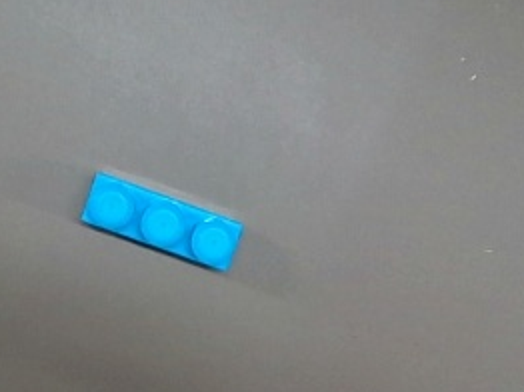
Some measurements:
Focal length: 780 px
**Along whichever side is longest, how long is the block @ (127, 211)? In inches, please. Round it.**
It comes to about 4 in.

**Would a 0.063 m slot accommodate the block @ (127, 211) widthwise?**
Yes

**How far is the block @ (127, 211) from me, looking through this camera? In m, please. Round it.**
Looks like 0.46 m.

